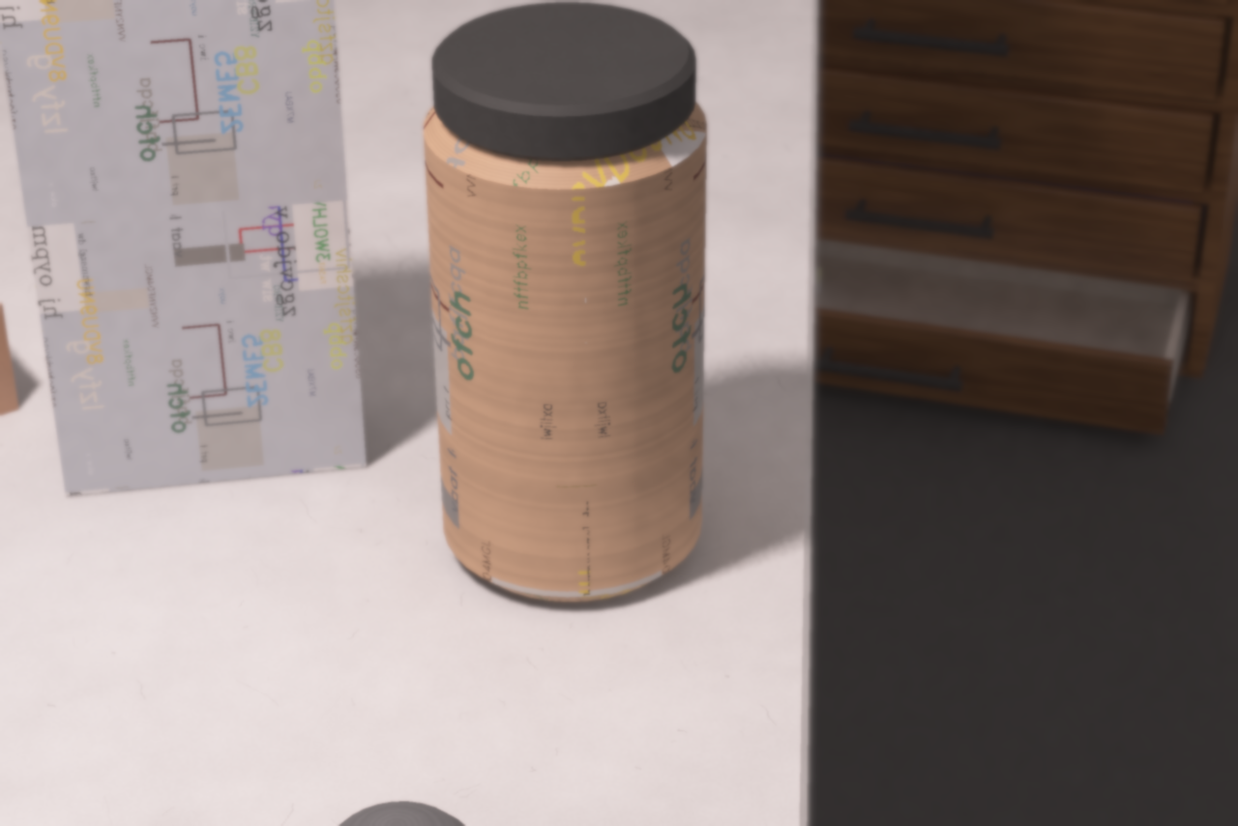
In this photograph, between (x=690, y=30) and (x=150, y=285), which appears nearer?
(x=150, y=285)

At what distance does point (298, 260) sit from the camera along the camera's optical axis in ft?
2.351

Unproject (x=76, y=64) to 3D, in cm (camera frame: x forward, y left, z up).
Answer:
(67.5, 14.1, 9.1)

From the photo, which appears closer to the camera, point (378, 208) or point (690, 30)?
point (378, 208)

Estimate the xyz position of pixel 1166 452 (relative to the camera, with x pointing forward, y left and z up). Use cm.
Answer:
(242.6, -51.2, -3.7)

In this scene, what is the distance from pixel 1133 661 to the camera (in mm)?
2158

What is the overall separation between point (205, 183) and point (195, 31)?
0.145 ft

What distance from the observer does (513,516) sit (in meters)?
0.682

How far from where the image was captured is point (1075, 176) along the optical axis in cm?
245.2

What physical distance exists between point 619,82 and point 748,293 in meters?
0.219

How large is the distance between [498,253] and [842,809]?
141.9 cm

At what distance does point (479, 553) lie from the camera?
696 millimetres

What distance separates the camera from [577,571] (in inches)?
27.08

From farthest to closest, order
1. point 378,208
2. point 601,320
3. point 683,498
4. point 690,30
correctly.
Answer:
point 690,30
point 378,208
point 683,498
point 601,320

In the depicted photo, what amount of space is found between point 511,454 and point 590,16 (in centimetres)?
11.4

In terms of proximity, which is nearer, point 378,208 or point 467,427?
point 467,427

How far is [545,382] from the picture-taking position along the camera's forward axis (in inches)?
25.86

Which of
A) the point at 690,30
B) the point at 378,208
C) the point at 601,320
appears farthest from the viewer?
the point at 690,30

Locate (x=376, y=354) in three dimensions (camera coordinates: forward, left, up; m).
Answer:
(0.811, 0.076, 0.018)

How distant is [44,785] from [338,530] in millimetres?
125

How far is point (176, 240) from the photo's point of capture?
707mm

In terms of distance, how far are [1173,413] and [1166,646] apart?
1.221 ft

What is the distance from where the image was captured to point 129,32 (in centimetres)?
67.3
